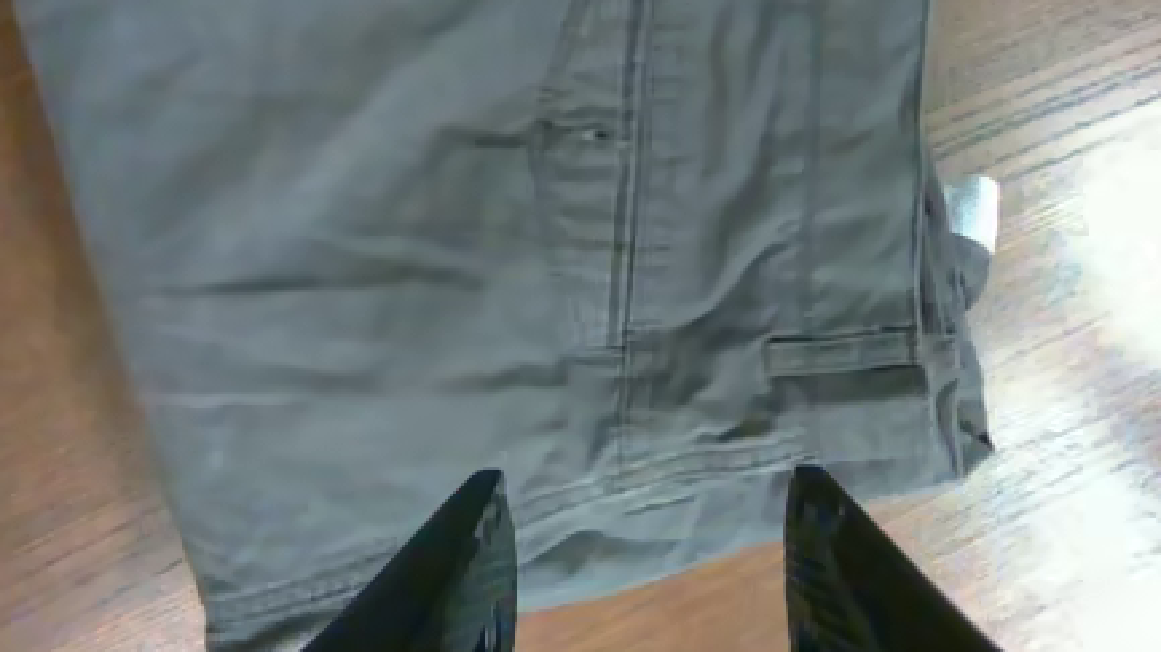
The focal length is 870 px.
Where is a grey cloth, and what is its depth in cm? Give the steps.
Position in the image: (473, 33)
Edges: (78, 216), (926, 15)
Apparent size = sqrt((926 - 78)**2 + (216 - 15)**2) = 871 px
Real size ~ 27.2 cm
Distance = focal length * real size / apparent size = 870 * 27.2 / 871 = 27.2 cm
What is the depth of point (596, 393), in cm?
28.8
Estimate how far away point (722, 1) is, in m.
0.281
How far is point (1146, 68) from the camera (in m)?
0.326
